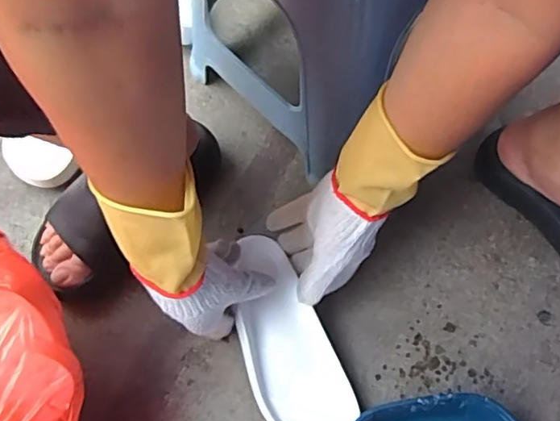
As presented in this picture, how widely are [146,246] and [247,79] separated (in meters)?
0.283

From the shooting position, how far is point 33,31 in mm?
278

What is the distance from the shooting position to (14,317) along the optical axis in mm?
456

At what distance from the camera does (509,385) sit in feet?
1.925

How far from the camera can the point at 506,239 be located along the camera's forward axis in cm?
66.4

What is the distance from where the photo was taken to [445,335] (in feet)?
2.016

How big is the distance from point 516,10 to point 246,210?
1.450 ft

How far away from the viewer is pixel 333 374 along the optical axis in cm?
57.8

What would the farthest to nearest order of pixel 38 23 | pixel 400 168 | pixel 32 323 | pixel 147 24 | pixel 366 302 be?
pixel 366 302 → pixel 32 323 → pixel 400 168 → pixel 147 24 → pixel 38 23

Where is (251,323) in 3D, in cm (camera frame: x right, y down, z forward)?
(-2.9, 12.6, 59.0)

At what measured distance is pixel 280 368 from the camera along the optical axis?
22.79 inches

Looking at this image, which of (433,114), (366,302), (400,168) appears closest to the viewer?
(433,114)

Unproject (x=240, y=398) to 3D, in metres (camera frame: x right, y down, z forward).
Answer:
(-0.042, 0.209, 0.591)

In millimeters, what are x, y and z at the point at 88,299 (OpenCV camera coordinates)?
(-215, 104, 627)

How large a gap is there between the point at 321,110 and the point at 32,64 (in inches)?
13.42

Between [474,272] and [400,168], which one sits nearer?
[400,168]

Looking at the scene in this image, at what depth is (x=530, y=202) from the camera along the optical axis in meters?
0.653

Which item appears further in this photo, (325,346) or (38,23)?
(325,346)

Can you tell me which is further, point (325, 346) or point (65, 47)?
point (325, 346)

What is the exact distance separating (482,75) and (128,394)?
0.490 m

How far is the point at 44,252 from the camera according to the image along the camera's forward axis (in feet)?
2.054

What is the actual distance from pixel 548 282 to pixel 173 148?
49.6cm

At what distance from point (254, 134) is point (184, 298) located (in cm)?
31.9
